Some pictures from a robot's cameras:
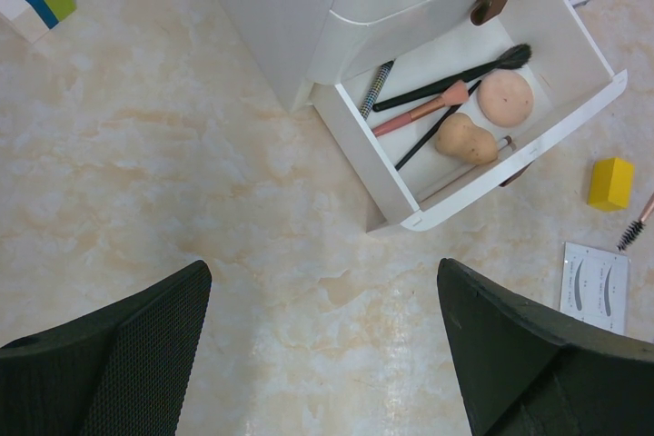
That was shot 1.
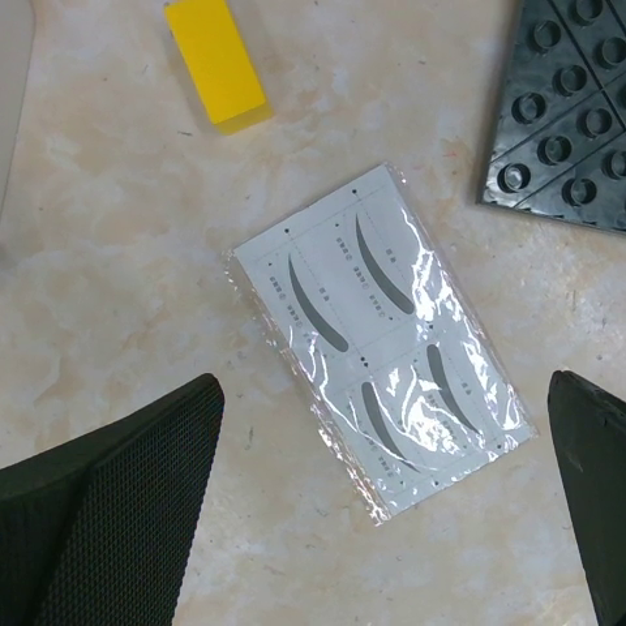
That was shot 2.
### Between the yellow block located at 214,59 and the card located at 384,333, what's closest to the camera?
the yellow block

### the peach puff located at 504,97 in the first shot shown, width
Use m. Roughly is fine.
0.06 m

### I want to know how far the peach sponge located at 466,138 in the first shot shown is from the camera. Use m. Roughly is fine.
0.34 m

